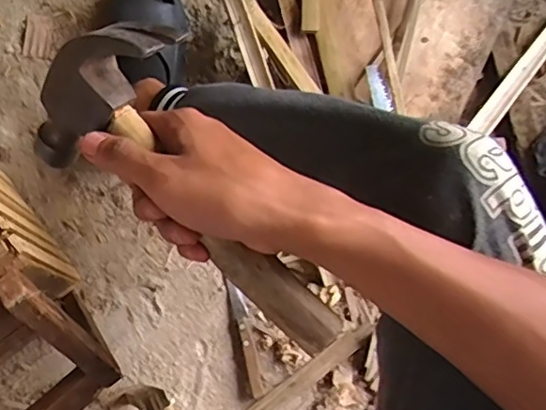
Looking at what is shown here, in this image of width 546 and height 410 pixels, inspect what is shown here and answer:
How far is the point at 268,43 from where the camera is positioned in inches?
28.01

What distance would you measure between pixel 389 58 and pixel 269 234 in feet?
1.759

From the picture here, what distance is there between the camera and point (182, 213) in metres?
0.283

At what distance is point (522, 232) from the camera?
14.09 inches

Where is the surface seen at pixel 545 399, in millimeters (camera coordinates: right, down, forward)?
(134, 97, 318)

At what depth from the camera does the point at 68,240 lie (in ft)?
2.263

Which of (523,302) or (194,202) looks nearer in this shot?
(194,202)

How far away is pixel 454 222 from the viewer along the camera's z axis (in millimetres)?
354

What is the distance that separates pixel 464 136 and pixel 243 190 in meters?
0.163

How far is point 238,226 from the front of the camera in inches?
10.97

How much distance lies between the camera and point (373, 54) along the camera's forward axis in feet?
2.499

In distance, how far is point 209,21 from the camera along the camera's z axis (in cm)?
77.2

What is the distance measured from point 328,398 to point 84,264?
1.101ft

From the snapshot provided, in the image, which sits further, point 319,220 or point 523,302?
point 523,302

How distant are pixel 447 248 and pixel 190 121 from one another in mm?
149

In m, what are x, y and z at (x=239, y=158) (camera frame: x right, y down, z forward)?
(-0.019, -0.024, 0.286)

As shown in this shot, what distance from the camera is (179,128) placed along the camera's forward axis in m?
0.298

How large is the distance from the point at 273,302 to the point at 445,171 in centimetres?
13.7

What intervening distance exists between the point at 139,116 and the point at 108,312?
0.424 metres

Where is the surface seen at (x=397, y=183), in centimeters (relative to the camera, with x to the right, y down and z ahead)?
(7.8, -1.4, 38.3)
